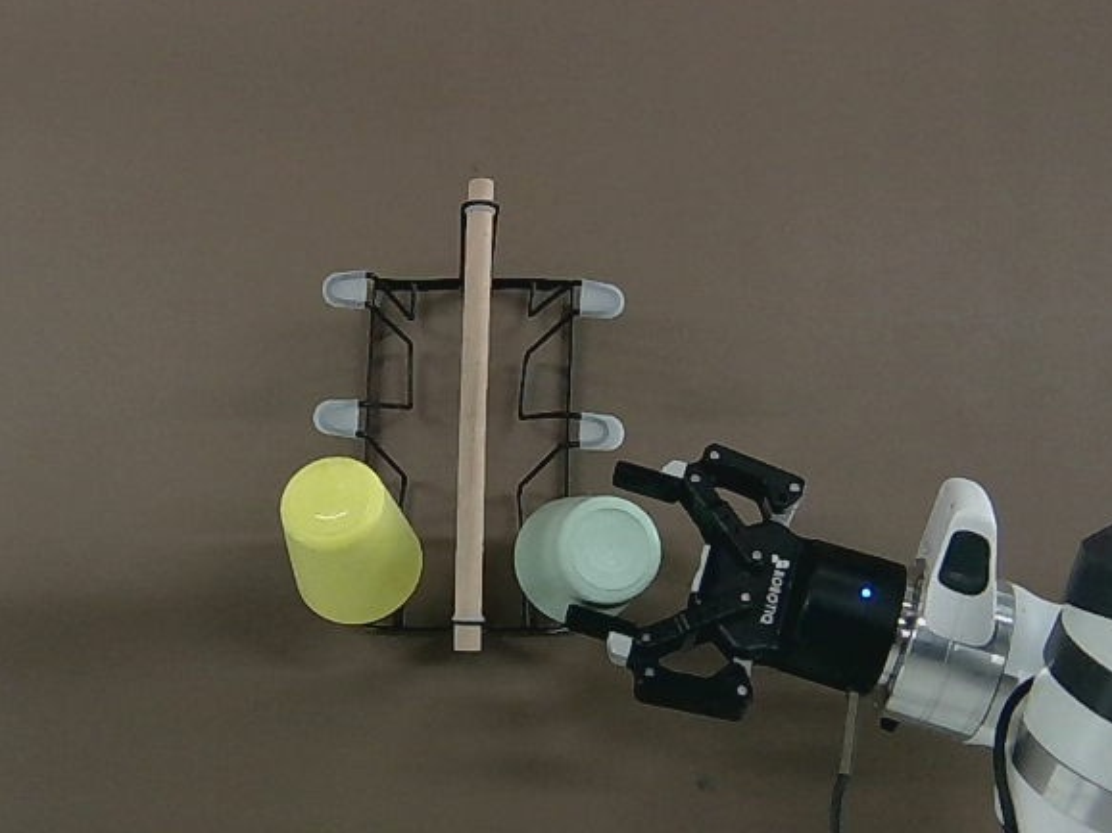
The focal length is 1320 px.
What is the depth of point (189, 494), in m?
0.853
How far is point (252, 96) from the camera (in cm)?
88.6
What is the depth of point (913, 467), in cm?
85.2
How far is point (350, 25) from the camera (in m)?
0.889
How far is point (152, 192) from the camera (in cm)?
87.9
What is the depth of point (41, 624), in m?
0.846
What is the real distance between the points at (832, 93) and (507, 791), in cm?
51.1
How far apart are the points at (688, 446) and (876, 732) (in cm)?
21.8
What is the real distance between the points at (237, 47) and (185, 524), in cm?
32.4
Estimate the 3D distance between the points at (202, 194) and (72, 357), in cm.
13.9
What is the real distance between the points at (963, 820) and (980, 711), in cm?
21.3
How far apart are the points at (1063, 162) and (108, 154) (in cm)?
63.9
